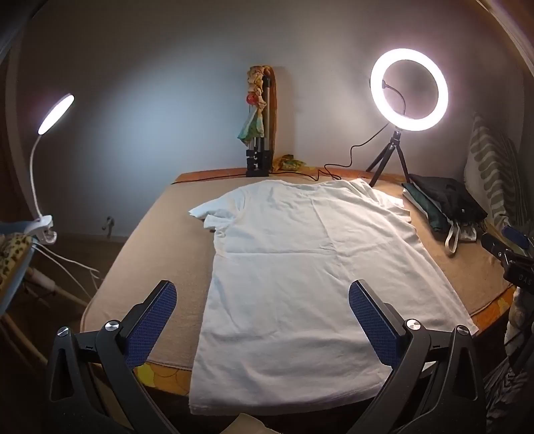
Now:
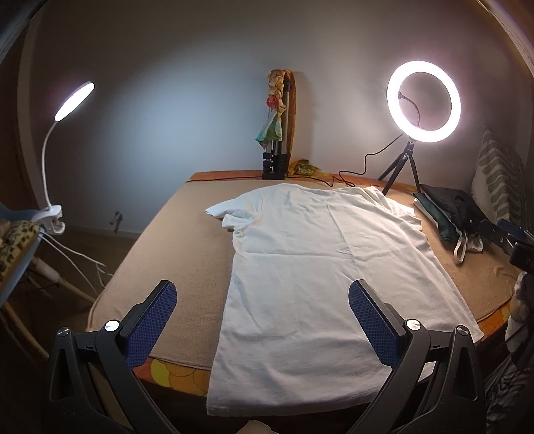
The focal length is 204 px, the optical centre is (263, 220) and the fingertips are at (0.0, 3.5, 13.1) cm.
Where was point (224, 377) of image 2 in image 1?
[203, 377]
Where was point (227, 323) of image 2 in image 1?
[206, 324]
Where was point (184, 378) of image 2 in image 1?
[167, 378]
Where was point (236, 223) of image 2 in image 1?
[217, 223]
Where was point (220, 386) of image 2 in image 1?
[200, 386]
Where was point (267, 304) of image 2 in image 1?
[246, 304]
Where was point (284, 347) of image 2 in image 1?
[263, 347]
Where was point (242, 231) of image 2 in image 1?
[223, 231]
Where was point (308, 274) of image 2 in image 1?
[289, 272]
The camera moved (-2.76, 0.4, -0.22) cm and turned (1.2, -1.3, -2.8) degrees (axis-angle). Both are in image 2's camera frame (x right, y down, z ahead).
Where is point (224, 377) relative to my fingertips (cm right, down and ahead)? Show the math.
Same point in image 1: (203, 377)
Lens distortion: too large to triangulate
Estimated depth ≈ 16.9 cm
Right of the camera ≈ -4.2 cm
Down from the camera ≈ 17.0 cm
From the fingertips = (right, down, depth) − fingertips = (-4.2, 17.0, 16.9) − (0.0, 3.5, 13.1) = (-4.2, 13.5, 3.8) cm
Between the fingers? no
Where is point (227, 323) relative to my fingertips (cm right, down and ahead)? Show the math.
Same point in image 1: (206, 324)
Lens distortion: too large to triangulate
Estimated depth ≈ 22.7 cm
Right of the camera ≈ -4.5 cm
Down from the camera ≈ 12.9 cm
From the fingertips = (right, down, depth) − fingertips = (-4.5, 12.9, 22.7) − (0.0, 3.5, 13.1) = (-4.5, 9.4, 9.6) cm
Between the fingers? no
